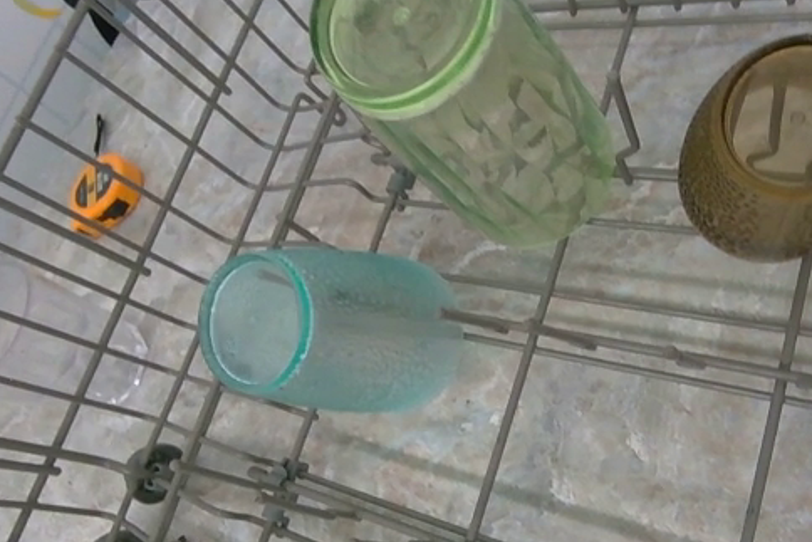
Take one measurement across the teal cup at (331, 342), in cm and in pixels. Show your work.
Physical span ≈ 6.5 cm
Edge pixels: (331, 249), (331, 410)
Span in the image = 410 - 249 = 161 px
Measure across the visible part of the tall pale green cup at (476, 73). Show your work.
Physical span ≈ 6.5 cm
Edge pixels: (387, 148), (539, 22)
Span in the image = √((539 - 387)² + (148 - 22)²) = 197 px
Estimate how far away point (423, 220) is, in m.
0.401
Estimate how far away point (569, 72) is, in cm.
23.8
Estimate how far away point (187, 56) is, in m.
0.510
